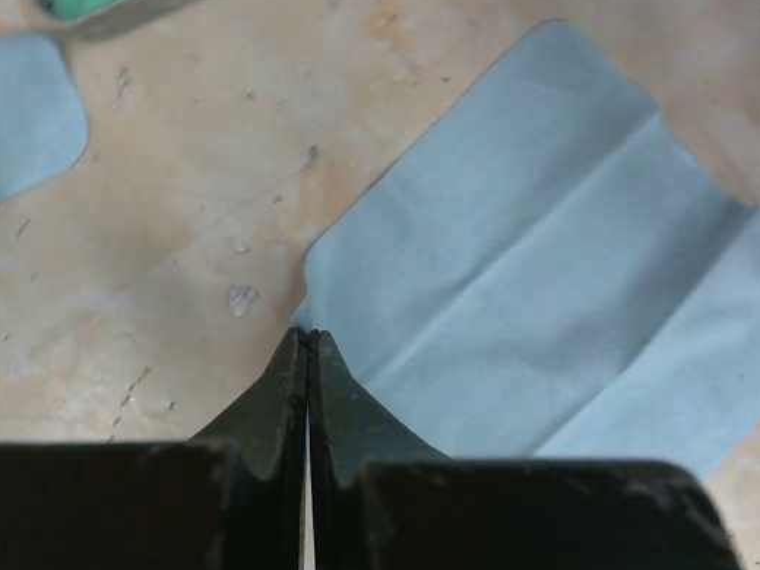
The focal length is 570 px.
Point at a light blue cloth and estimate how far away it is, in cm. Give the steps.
Position in the image: (544, 290)
Edge pixels: (412, 149), (721, 458)
Span in the image = √((721 − 412)² + (458 − 149)²) = 437 px
Actual span ≈ 12.8 cm
Distance = focal length × actual span / span in the image = 570 × 12.8 / 437 = 16.7 cm
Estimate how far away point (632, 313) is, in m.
0.160
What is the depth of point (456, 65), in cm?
15.2
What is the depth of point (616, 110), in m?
0.155
